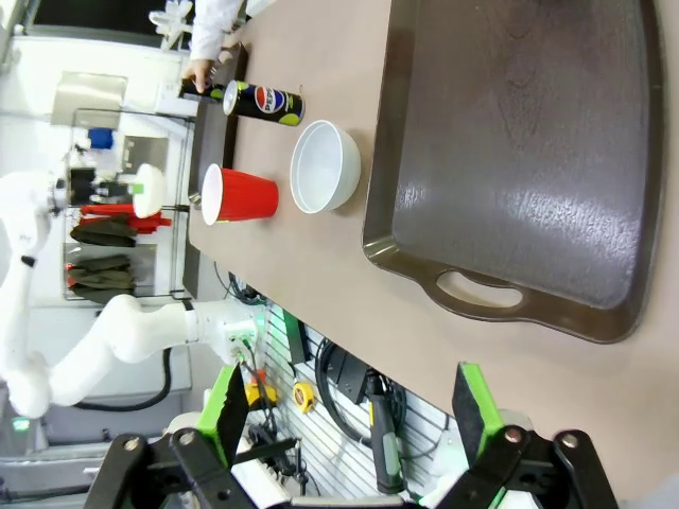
(1) Can you measure the spot at (x=246, y=165) to the spot at (x=312, y=187)? [centimeters] Return JSON.
Solution: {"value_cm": 29.4}
(2) Which object has the greater depth, the spot at (x=312, y=187) or the spot at (x=148, y=427)? Return JSON.
Solution: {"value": "spot at (x=148, y=427)"}
(3) Tell me if the spot at (x=572, y=175) is nearer to the camera than 20 cm. Return JSON.
Solution: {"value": false}
